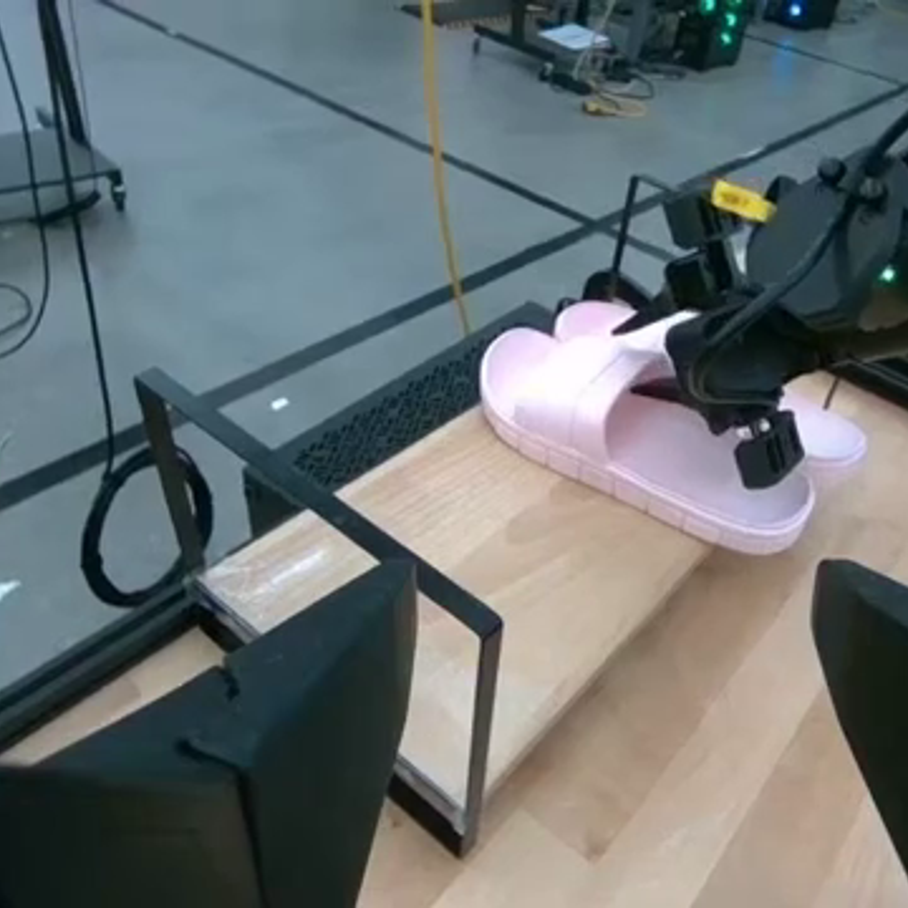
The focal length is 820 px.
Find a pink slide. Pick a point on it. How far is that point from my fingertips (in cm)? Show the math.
Where the fingertips would meet: pixel (627, 604), depth: about 11.0 cm
Pink slide: pixel (621, 440), depth: about 54.8 cm
Ahead = object depth - fingertip depth = 54.8 - 11.0 = 43.8 cm
Right of the fingertips: about 3.7 cm
Down from the fingertips: about -3.3 cm
Total distance = sqrt(ahead^2 + right^2 + down^2) = sqrt(43.8^2 + 3.7^2 + (-3.3)^2) = 44.1 cm
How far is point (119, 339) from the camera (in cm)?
207.2
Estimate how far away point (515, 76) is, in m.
4.175
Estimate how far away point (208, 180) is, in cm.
281.1
